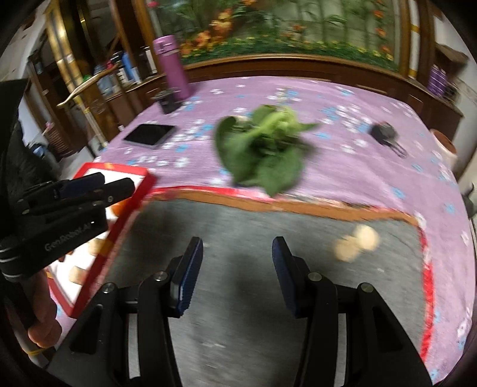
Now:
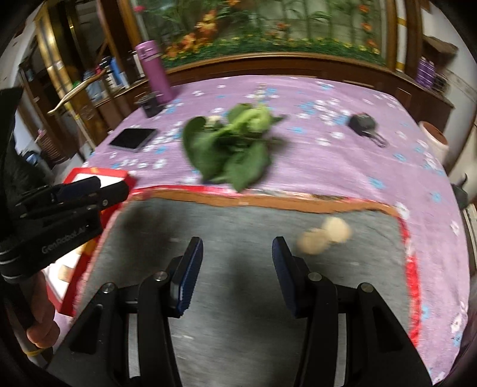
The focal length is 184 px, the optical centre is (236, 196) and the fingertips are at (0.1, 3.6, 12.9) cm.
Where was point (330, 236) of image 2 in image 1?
[361, 244]
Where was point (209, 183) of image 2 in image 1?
[239, 186]
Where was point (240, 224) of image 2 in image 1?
[273, 230]
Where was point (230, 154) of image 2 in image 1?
[261, 157]
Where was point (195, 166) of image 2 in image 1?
[226, 168]
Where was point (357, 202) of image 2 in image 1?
[382, 211]
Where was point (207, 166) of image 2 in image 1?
[240, 168]
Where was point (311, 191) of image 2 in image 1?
[340, 198]
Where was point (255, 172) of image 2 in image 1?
[290, 178]
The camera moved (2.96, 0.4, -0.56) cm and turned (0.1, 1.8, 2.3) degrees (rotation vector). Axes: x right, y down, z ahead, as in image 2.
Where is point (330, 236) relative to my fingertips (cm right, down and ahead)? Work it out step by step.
Same point in image 1: (361, 244)
Lens distortion: too large to triangulate
Estimated depth ≈ 14.9 cm
Right of the camera ≈ 8.6 cm
Down from the camera ≈ 3.7 cm
Offset = (right, down, depth) − fingertips = (8.6, 3.7, 14.9) − (0.1, 3.6, 12.9) = (8.5, 0.1, 2.0) cm
Would the fingertips close on that exact spot? no
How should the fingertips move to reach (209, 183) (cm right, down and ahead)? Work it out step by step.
Same point in image 1: (239, 186)
Lens distortion: small
Without the rotation = (239, 186) rotated by (-0.1, -1.8, -2.3) degrees = (233, 186)
Parallax in x = 233 − 209 = 24 px
Pixels from centre = 233 − 236 = -3 px
Depth = (focal length × move right − pixels from centre × move ahead) / parallax = (184 × 2.96 − (-3) × (-0.56)) / 24 = (544.64 − 1.68) / 24 = 542.96 / 24 = 22.6 cm
Right of the camera = (x − centre x) × depth / focal length = (209 − 236) × 22.6 / 184 = -3.3 cm
Down from the camera = (y − centre y) × depth / focal length = (183 − 196) × 22.6 / 184 = -1.6 cm
Offset = (right, down, depth) − fingertips = (-3.3, -1.6, 22.6) − (0.1, 3.6, 12.9) = (-3.4, -5.2, 9.7) cm
Would the fingertips close on that exact spot? no
